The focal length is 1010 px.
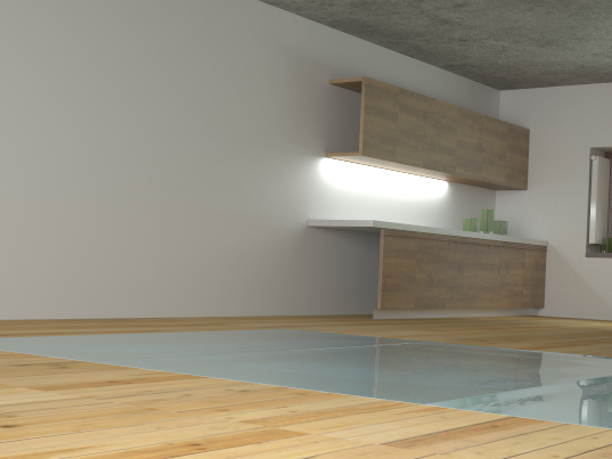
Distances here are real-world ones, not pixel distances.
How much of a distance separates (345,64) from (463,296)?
2.36m

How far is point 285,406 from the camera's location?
276 cm

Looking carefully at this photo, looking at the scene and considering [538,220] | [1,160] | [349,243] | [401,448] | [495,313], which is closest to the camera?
[401,448]

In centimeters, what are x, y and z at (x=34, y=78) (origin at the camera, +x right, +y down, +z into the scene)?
(-165, -92, 635)

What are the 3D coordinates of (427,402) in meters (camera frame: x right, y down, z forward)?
(0.36, 0.51, 2.94)

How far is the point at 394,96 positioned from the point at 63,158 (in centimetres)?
329

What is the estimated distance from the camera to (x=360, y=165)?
903 cm

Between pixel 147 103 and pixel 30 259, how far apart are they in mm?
1417

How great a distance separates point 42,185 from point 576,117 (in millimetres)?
6120

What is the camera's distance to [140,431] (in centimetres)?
227

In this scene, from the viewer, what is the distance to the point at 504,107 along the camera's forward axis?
11035 mm

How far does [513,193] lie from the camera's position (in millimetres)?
10894

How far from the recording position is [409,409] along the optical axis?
278 cm

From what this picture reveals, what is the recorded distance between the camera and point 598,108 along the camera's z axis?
1034 centimetres

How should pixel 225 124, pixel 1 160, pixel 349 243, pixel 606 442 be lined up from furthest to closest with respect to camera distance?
1. pixel 349 243
2. pixel 225 124
3. pixel 1 160
4. pixel 606 442

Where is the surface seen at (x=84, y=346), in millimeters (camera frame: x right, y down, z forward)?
(-957, 512, 4452)

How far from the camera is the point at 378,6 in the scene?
7894 millimetres

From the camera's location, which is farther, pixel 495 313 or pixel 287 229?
pixel 495 313

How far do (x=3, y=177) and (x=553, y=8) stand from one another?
13.7 ft

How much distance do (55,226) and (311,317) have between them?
2.44 meters

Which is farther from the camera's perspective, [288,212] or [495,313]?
[495,313]

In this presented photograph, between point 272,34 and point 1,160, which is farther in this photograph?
point 272,34

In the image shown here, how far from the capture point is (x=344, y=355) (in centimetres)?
449
